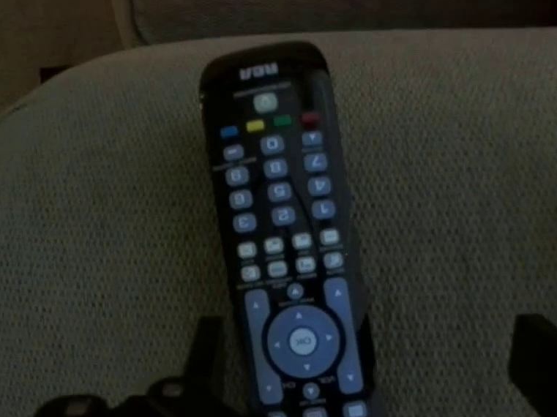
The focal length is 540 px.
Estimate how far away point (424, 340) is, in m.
0.211
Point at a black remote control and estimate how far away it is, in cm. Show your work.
Position in the image: (265, 89)
Edge pixels: (226, 263), (357, 241)
Size in pixels = sqrt((357 - 226)^2 + (263 - 241)^2) = 133 px
True size ≈ 4.8 cm
Depth = focal length * true size / size in pixels = 540 * 4.8 / 133 = 19.5 cm
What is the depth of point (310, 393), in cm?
18.7
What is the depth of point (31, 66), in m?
0.883
